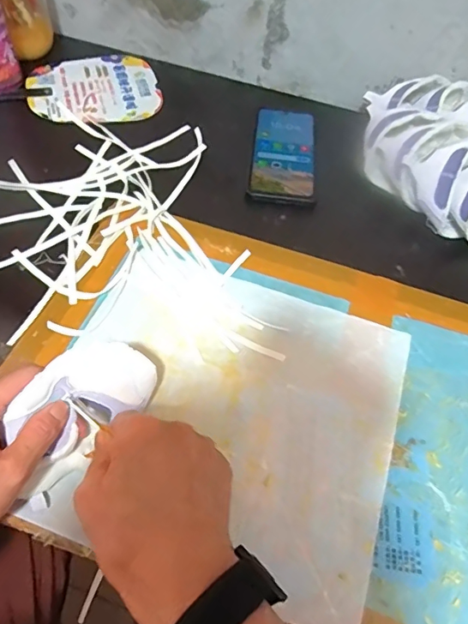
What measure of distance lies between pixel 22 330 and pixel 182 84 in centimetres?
45.5

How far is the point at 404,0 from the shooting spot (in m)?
0.545

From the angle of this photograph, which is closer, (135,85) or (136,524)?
(136,524)

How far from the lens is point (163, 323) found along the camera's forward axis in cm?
43.3

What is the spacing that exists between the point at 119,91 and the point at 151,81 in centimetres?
4.8

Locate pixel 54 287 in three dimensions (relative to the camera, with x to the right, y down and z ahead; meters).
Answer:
(-0.166, -0.023, 0.449)

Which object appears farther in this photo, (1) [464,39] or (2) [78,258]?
(1) [464,39]

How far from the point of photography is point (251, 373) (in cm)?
40.9

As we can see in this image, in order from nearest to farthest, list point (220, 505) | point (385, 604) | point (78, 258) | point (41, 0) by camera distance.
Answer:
point (220, 505), point (385, 604), point (78, 258), point (41, 0)

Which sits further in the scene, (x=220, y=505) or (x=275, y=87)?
(x=275, y=87)

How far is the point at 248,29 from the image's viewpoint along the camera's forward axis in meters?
0.626

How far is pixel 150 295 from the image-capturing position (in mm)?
449

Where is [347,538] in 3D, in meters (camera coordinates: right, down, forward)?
(0.080, 0.160, 0.344)

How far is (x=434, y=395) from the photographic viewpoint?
0.409 metres

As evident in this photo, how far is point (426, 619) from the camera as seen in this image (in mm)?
318

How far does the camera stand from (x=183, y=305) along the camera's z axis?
0.445 m

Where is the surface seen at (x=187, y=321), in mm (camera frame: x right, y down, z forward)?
(-42, 9, 436)

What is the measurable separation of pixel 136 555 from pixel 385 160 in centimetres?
47.2

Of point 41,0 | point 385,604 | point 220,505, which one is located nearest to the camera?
point 220,505

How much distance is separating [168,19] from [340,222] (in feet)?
1.248

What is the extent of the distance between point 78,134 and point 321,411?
0.439 meters

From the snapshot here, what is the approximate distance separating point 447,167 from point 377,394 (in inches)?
10.08

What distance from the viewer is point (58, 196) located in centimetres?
52.1
